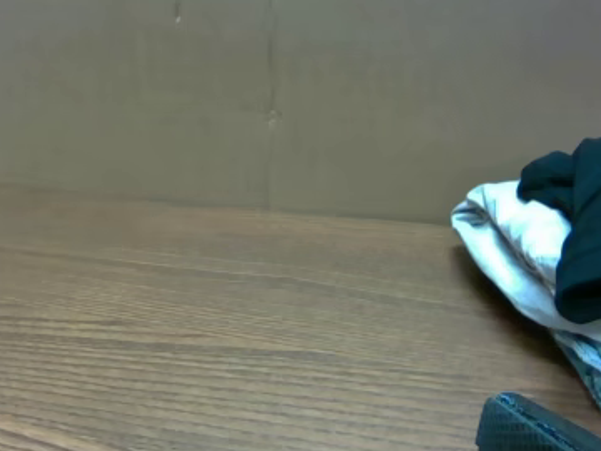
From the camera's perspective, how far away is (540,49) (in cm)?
54.0

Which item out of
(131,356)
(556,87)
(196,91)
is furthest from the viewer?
(196,91)

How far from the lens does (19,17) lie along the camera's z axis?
58.2cm

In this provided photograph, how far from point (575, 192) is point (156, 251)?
37.2cm

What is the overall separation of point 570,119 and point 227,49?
0.349 metres

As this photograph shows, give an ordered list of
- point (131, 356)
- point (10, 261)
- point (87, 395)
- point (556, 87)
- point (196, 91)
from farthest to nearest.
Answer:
point (196, 91) → point (556, 87) → point (10, 261) → point (131, 356) → point (87, 395)

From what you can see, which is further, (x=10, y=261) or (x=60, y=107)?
(x=60, y=107)

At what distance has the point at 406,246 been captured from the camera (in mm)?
587

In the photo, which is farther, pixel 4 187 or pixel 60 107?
pixel 4 187

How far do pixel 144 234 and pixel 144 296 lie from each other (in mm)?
128

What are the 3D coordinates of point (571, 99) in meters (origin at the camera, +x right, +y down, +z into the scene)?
(0.257, -0.121, 0.559)

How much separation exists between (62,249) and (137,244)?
0.259ft

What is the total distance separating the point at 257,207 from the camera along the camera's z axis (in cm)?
65.7

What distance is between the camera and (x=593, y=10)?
52.2 centimetres

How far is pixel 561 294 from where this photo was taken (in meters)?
0.337

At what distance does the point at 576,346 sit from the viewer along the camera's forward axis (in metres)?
0.385

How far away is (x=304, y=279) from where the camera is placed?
51.6cm

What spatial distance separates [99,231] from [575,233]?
0.453 m

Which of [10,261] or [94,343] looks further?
[10,261]

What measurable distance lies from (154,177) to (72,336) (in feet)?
0.940

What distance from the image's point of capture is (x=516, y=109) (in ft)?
1.864

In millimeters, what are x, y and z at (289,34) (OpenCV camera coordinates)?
(-13, -196, 557)

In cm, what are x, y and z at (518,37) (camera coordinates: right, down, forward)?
(20.1, -17.6, 53.7)
